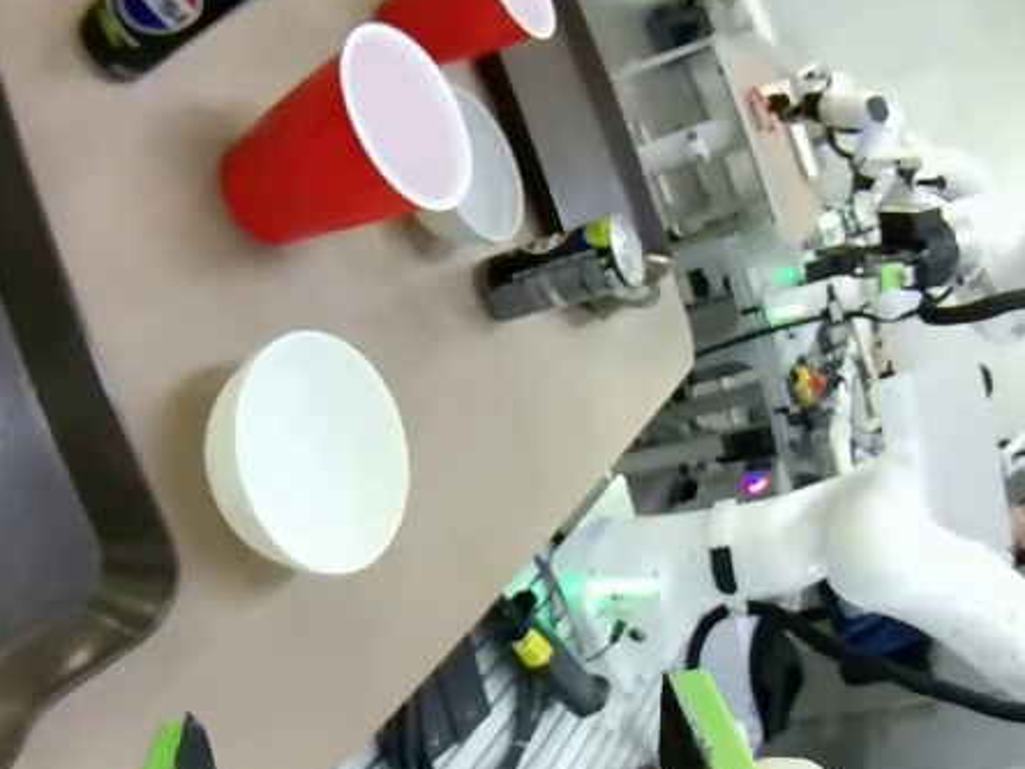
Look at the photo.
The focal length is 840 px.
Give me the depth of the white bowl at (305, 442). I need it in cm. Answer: Approximately 37.4 centimeters
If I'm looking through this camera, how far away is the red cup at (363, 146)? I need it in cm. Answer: Approximately 35.4 centimeters
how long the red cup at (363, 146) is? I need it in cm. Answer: Approximately 12.3 centimeters
